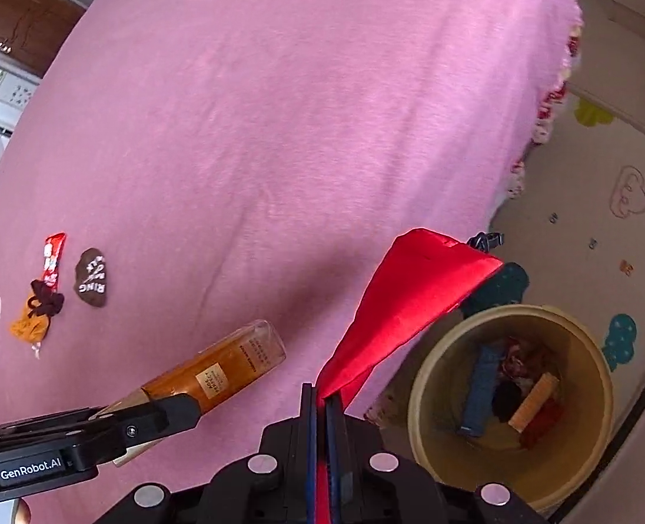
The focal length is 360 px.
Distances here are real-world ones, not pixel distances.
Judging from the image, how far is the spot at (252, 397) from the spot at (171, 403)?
About 0.136 meters
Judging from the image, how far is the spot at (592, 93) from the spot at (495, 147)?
About 0.660 meters
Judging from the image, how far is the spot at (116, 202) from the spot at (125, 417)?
About 0.390 meters
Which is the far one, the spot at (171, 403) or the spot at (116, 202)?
The spot at (116, 202)
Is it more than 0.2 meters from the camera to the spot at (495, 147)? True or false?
True
